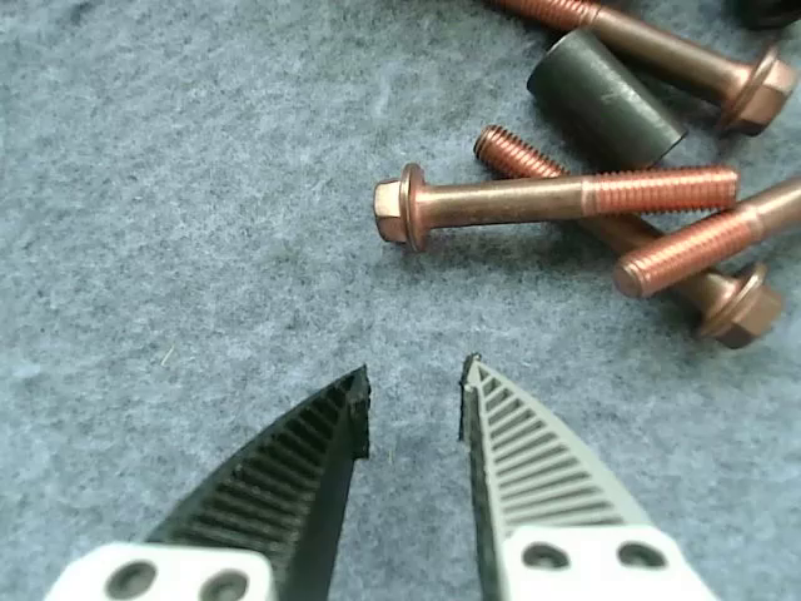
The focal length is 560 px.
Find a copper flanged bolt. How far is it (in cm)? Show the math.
Location: (409, 207)
Opposite edges: (374, 206), (692, 209)
Size in the image = √((692 - 374)² + (209 - 206)²) = 318 px
Real size ≈ 6.7 cm
Distance = focal length × real size / size in the image = 560 × 6.7 / 318 = 11.8 cm
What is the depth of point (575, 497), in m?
0.087
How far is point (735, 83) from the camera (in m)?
0.124
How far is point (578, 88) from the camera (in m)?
0.128
